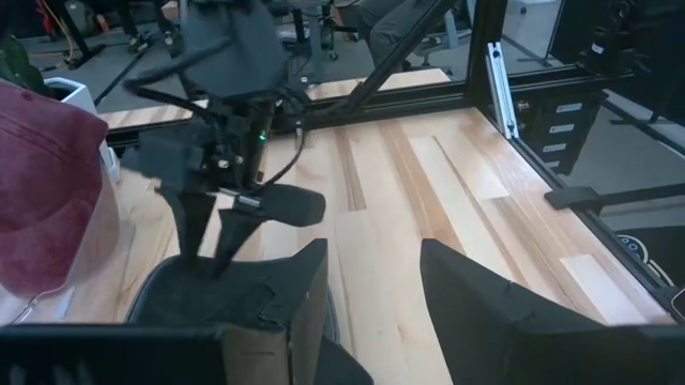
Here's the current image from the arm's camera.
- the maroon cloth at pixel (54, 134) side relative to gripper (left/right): left
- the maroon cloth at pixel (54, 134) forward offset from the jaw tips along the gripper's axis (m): 0.234
